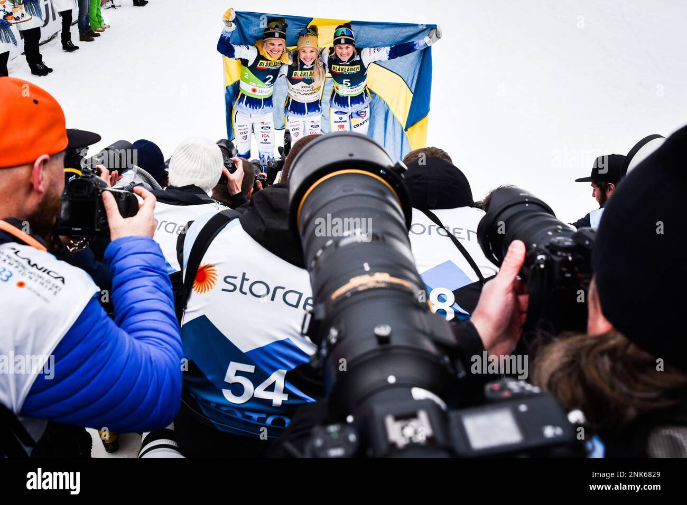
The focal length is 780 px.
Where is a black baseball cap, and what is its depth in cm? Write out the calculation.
Pixel: (606, 169)
Endpoints: (576, 182), (624, 160)
Apparent size = √((624 - 576)² + (182 - 160)²) = 53 px
Real size ≈ 24.9 cm
Depth = focal length · real size / apparent size = 780 · 24.9 / 53 = 366.5 cm
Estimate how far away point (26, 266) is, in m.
1.387
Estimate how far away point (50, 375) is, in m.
1.385
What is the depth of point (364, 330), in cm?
116.4
